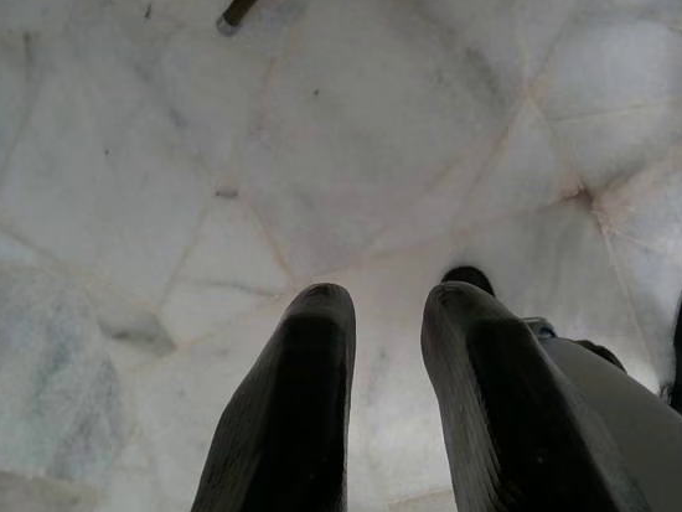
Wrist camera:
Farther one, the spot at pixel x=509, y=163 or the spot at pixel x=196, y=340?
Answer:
the spot at pixel x=196, y=340
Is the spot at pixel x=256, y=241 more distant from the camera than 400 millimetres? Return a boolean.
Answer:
true
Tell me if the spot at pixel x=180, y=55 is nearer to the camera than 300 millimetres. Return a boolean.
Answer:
false
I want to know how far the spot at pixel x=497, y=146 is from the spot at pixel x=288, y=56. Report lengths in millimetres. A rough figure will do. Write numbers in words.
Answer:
three hundred six millimetres
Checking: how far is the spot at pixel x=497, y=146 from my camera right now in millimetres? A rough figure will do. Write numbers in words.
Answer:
six hundred forty-one millimetres
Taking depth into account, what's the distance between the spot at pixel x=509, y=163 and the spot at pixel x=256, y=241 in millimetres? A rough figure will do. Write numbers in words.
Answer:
three hundred fifty-four millimetres
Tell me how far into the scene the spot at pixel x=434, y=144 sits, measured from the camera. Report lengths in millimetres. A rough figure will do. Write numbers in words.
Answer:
six hundred fifty-six millimetres
